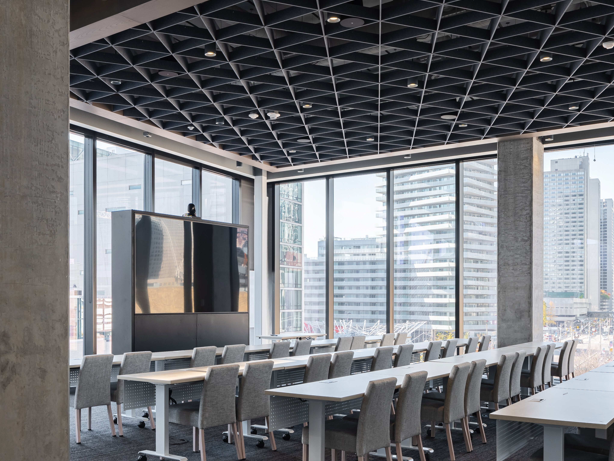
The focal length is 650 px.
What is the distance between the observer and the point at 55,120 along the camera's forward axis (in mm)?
4329

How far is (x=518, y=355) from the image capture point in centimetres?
749

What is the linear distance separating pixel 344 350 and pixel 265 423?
6.54ft

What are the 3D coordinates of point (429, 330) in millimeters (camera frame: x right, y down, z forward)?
(2534, 2062, 13359)

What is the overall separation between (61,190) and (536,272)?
30.1 ft

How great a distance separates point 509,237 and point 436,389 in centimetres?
411

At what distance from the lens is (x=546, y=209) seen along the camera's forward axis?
39.9 feet

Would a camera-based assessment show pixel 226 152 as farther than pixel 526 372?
Yes

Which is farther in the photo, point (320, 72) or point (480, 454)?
point (320, 72)

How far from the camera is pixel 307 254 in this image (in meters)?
14.9

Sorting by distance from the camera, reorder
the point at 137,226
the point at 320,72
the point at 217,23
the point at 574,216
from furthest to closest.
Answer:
the point at 574,216 > the point at 137,226 > the point at 320,72 > the point at 217,23

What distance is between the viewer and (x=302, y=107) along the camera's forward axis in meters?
9.82

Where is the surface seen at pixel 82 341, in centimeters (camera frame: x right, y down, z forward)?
(-364, 181, 1055)

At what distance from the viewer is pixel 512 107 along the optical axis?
9879 mm

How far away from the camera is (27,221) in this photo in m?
4.13

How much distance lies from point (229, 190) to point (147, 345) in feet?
16.8

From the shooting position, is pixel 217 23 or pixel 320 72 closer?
pixel 217 23

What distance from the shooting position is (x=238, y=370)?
604cm

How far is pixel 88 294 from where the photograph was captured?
416 inches

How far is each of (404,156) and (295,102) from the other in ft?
14.8

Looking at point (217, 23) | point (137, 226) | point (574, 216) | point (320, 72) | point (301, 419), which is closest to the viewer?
point (301, 419)

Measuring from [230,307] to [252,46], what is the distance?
5.62 metres

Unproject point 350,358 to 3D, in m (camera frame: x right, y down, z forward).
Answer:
(0.49, 1.44, 7.32)
